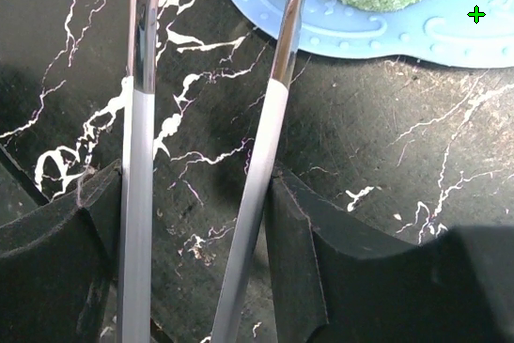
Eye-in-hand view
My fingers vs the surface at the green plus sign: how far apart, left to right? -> 11.4 cm right
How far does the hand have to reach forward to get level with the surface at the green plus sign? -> 5.5 cm
